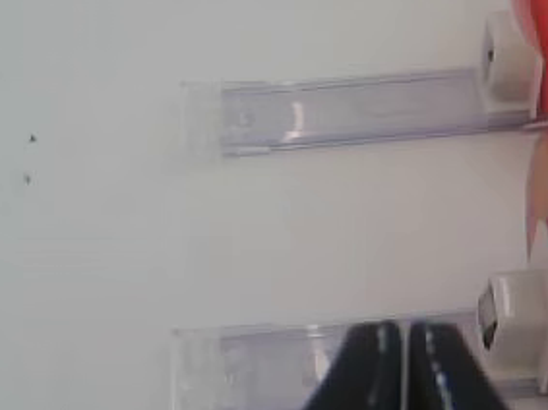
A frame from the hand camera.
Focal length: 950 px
Tell me how far into the scene point (268,89) sits, measured from the camera. Report lengths in mm. Number only.
Answer: 385
Could you estimate how far point (244,163) is from the camera? Report lengths in mm. Number only.
Answer: 366
Depth to point (434,200), please. Report lengths in mm. Number only.
Answer: 350
Based on this photo, what's the distance between point (225,153) and point (192,55)? Report lengths in mm. Number only.
Answer: 56
What is the distance between the camera and point (494,49)? Report lengths in mm. Number only.
Answer: 341
Could you estimate how far point (192,55) is from the camera? Report lengths in mm. Number only.
Answer: 401
